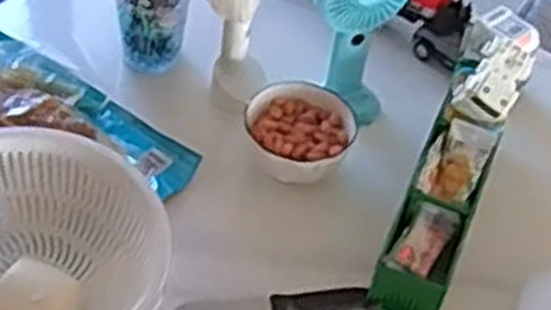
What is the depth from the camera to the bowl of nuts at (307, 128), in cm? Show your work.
Opposite edges: (245, 131), (357, 131)
Physical size across the view ≈ 11.4 cm
Size in the image = 357 - 245 = 112 px
Focal length ≈ 930 px
Depth = focal length * physical size / size in the image = 930 * 11.4 / 112 = 94.7 cm
